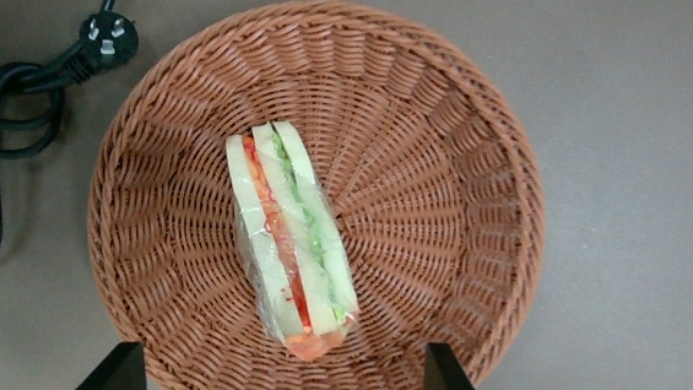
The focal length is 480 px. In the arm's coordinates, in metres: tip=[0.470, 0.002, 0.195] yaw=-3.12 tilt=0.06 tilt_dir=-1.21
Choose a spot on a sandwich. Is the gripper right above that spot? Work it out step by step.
Sandwich: at (292, 248)
Spot straight below the gripper: (303, 284)
Error right in the image ≈ -0.007 m
Error up in the image ≈ 0.015 m
Image right, in the arm's axes = (cos(yaw), sin(yaw)) = (cos(-3.12), sin(-3.12)) = (-1.000, -0.022)
Image up, in the arm's axes = (-sin(yaw), cos(yaw)) = (0.022, -1.000)
Move = error right × image right + error up × image up = -0.007 × (-1.000, -0.022) + 0.015 × (0.022, -1.000) = (0.007, -0.015) m
Goal = tip + move = (0.470, 0.002) + (0.007, -0.015) = (0.477, -0.013) m
Distance to move = √(0.007² + (-0.015)²) = 0.017 m
Lined up (within 0.02 m)? 0.017 < 0.02, so yes
